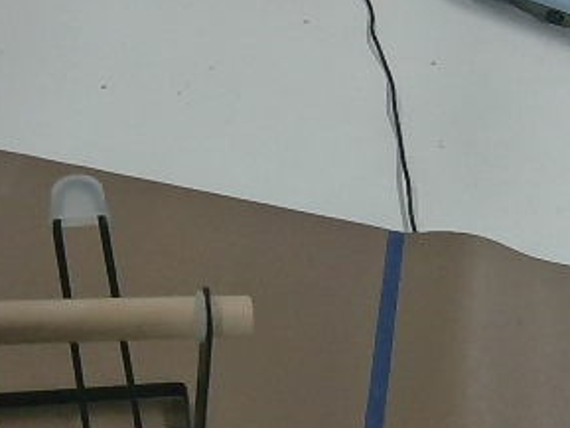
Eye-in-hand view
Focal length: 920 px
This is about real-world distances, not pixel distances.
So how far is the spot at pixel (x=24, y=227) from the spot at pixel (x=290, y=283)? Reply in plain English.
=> The Euclidean distance from the spot at pixel (x=24, y=227) to the spot at pixel (x=290, y=283) measures 15.4 cm.
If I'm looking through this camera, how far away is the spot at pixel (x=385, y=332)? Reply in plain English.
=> In this image, the depth of the spot at pixel (x=385, y=332) is roughly 51.2 cm.
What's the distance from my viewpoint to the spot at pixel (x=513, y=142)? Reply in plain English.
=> The distance from the camera to the spot at pixel (x=513, y=142) comes out to 77.8 cm.
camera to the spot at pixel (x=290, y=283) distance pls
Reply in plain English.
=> The spot at pixel (x=290, y=283) has a depth from the camera of 52.6 cm.
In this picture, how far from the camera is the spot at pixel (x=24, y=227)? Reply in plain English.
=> Looking through the camera, the spot at pixel (x=24, y=227) is about 52.8 cm away.
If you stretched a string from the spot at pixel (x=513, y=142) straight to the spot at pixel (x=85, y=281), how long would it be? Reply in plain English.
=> The real-world distance between the spot at pixel (x=513, y=142) and the spot at pixel (x=85, y=281) is approximately 41.7 cm.
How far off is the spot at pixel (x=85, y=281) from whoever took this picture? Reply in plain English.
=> The scene depth at the spot at pixel (x=85, y=281) is 51.0 cm.
